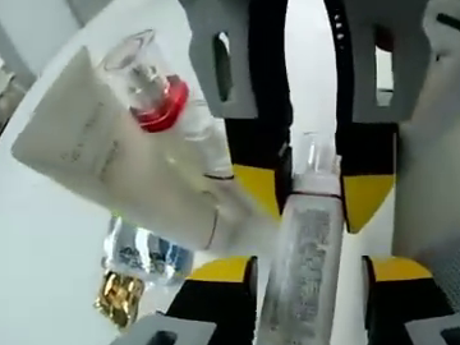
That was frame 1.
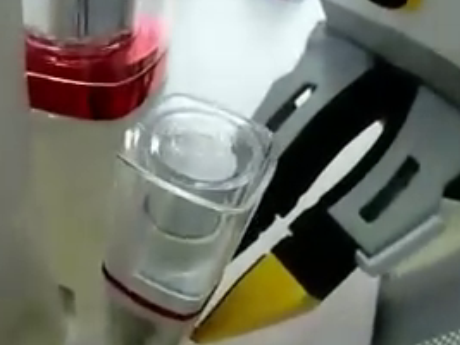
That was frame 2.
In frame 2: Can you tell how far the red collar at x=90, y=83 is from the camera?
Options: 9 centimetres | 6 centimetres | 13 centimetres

6 centimetres

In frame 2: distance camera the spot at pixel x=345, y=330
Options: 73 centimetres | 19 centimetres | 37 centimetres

19 centimetres

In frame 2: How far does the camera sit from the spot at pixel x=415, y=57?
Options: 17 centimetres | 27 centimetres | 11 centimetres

11 centimetres

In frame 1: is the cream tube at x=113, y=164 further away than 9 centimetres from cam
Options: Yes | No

Yes

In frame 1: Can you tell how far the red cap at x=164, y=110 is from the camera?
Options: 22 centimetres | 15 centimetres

15 centimetres

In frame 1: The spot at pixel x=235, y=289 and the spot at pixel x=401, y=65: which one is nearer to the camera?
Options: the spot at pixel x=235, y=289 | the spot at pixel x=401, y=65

the spot at pixel x=401, y=65

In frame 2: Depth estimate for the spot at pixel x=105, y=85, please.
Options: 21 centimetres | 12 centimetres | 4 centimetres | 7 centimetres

7 centimetres

